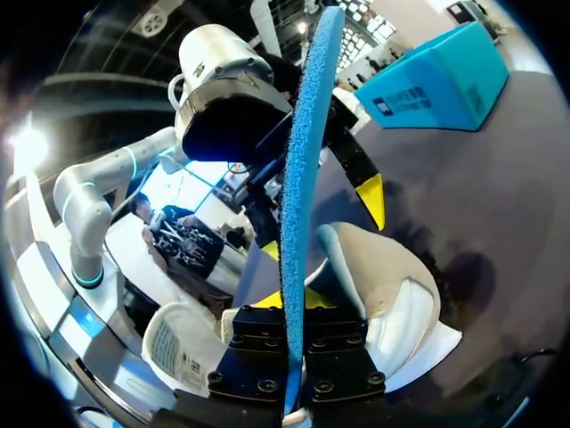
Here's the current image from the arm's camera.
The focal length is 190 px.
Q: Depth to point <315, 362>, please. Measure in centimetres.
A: 5.5 centimetres
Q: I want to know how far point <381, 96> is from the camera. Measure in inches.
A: 13.3 inches
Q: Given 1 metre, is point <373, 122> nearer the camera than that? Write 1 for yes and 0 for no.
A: 1
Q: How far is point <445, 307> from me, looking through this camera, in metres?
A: 0.103 metres
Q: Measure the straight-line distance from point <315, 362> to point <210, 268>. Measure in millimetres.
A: 1562 millimetres
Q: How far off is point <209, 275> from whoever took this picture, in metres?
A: 1.402 metres
